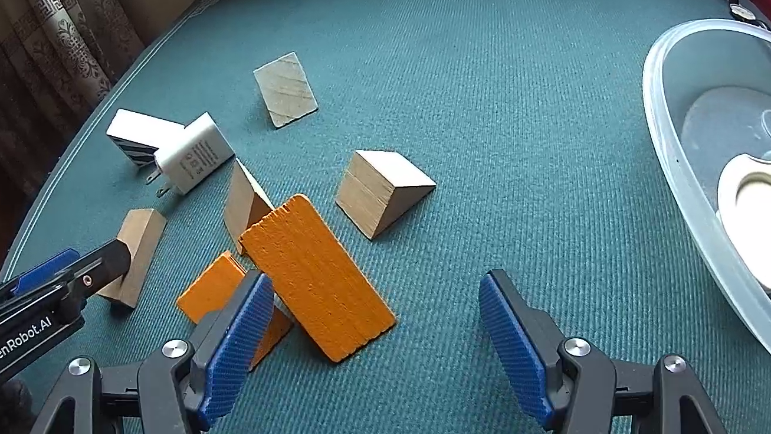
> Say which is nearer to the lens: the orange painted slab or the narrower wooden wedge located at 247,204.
the orange painted slab
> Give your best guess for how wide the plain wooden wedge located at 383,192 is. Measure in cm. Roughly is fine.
4 cm
